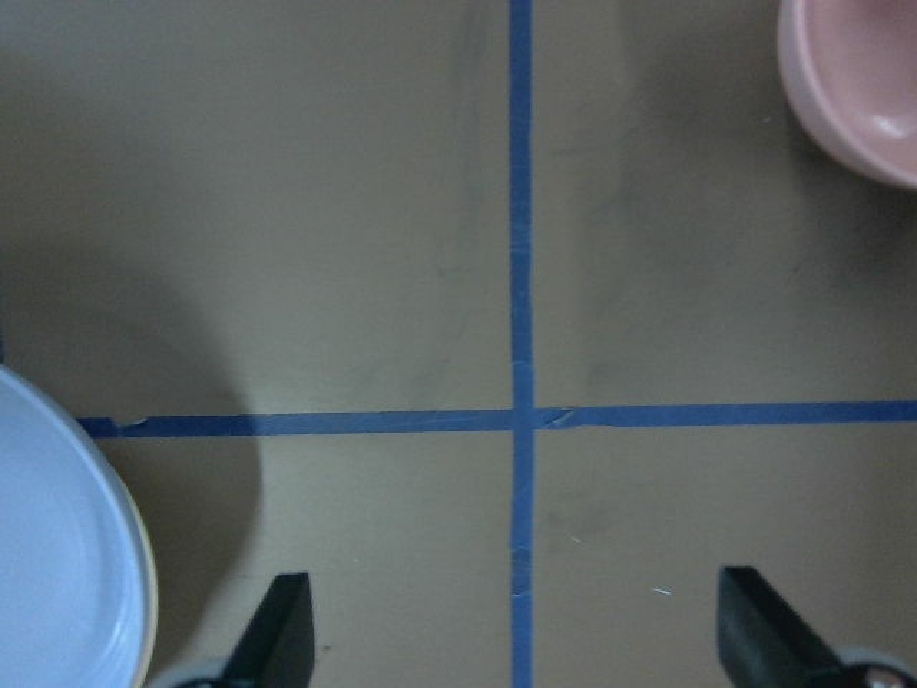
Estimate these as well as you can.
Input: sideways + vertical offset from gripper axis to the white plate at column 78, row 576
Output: left 18.6 centimeters, down 5.9 centimeters
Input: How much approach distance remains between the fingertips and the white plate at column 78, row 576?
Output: around 13.4 centimeters
